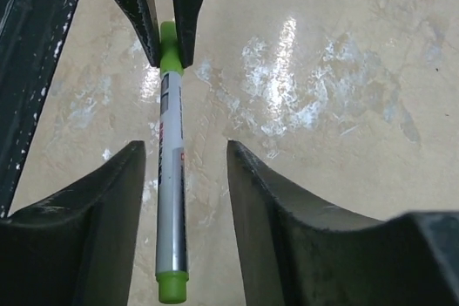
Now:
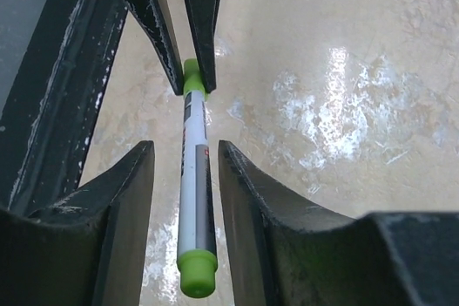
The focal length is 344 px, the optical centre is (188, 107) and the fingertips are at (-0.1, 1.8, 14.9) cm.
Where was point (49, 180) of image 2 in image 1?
out of view
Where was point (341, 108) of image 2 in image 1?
[305, 79]
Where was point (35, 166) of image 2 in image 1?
out of view
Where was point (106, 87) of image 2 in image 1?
[67, 35]
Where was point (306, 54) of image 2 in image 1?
[277, 22]
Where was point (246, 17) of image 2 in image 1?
out of view
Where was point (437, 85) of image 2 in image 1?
[393, 65]
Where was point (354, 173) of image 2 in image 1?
[310, 141]
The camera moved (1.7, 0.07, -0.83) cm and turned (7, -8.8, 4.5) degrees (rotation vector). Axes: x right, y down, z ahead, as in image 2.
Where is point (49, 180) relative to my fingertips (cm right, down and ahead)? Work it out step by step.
Same point in image 1: out of view, so can't triangulate
Depth ≈ 33.5 cm
Right of the camera = (x - centre x) * depth / focal length = (49 - 188) * 33.5 / 344 = -13.5 cm
Down from the camera = (y - centre y) * depth / focal length = (180 - 107) * 33.5 / 344 = 7.1 cm
From the fingertips = (right, down, depth) - fingertips = (-13.5, 7.1, 33.5) - (-0.1, 1.8, 14.9) = (-13.4, 5.3, 18.6) cm
Would the fingertips close on that exact spot? no
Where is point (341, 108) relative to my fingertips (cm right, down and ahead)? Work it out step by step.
Same point in image 1: (305, 79)
Lens distortion: small
Without the rotation = (305, 79) rotated by (-7, 8.8, -4.5) degrees = (366, 109)
Shift in x = 366 - 341 = 25 px
Pixels from centre = 366 - 188 = 178 px
Depth = (focal length * move right - pixels from centre * move ahead) / shift = (344 * 1.7 - 178 * (-0.83)) / 25 = (584.8 - (-147.74)) / 25 = 732.54 / 25 = 29.3 cm
Right of the camera ≈ 13.2 cm
Down from the camera ≈ 0.1 cm
From the fingertips = (right, down, depth) - fingertips = (13.2, 0.1, 29.3) - (-0.1, 1.8, 14.9) = (13.3, -1.7, 14.4) cm
Would the fingertips close on that exact spot? no
